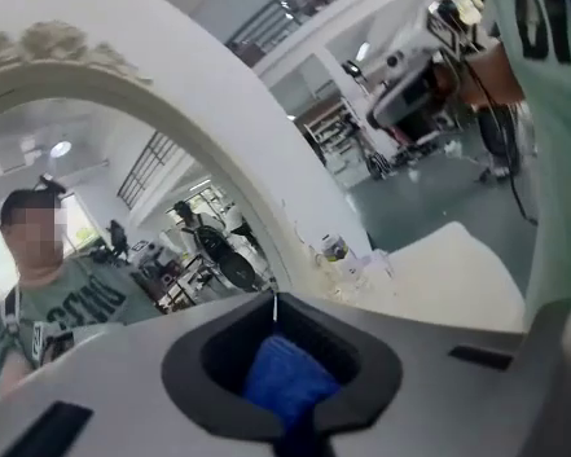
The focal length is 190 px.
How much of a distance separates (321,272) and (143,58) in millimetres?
598

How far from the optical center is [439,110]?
0.208m

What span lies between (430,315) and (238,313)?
0.471m

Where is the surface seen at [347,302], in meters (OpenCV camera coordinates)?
(0.161, 0.195, 0.498)

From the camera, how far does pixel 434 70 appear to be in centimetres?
16.6

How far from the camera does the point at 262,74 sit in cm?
277.0

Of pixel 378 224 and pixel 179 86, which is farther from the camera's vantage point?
pixel 378 224

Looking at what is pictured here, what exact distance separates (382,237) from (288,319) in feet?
6.760

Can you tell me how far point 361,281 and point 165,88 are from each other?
0.591m

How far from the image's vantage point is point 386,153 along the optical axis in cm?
306.9

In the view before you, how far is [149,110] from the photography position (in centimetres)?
24.8

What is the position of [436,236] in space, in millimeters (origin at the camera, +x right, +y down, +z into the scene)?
(498, 41, 567)

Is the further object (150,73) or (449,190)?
(449,190)

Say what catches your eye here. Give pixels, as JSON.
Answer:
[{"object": "cloth", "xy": [285, 377]}]

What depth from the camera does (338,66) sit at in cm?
249.0

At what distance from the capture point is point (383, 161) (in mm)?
2934

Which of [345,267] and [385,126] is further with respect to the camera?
[345,267]

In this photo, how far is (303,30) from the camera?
2.243 meters
